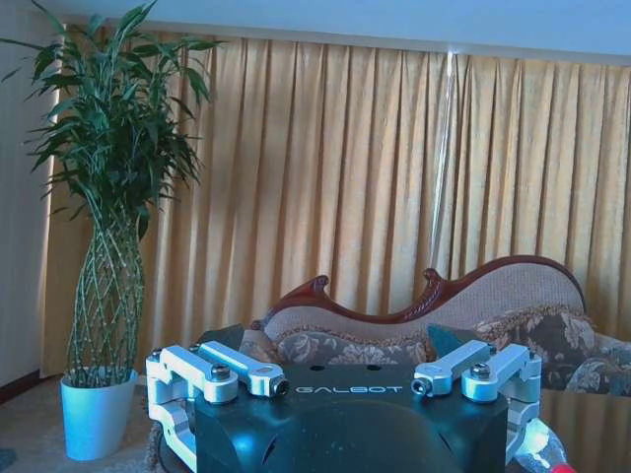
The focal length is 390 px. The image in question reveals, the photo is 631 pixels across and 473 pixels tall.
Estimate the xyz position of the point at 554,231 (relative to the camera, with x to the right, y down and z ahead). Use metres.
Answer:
(1.570, -0.069, 2.552)

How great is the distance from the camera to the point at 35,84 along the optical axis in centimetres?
229.0

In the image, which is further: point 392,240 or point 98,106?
point 392,240

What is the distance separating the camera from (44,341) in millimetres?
2523

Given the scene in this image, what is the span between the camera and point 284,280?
2.57 m

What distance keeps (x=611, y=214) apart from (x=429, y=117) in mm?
1373

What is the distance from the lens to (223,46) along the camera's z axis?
253.0 centimetres

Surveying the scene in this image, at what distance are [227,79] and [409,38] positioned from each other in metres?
1.17

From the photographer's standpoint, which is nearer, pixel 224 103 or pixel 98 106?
pixel 98 106

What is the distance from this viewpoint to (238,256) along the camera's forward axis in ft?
8.41

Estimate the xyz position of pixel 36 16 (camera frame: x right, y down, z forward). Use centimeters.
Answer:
(-164.8, -132.6, 226.9)

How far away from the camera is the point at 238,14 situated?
2.13 metres

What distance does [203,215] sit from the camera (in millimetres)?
2540

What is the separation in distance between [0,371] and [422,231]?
2670mm

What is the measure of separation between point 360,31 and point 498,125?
110.3 centimetres

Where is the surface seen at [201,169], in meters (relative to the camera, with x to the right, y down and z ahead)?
(-0.756, -0.468, 2.536)

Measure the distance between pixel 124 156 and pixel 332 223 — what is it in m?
1.27

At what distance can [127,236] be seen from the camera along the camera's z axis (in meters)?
1.88

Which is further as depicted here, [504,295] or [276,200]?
[276,200]

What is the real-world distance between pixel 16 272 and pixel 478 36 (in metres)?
3.02

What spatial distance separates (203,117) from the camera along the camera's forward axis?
8.313ft
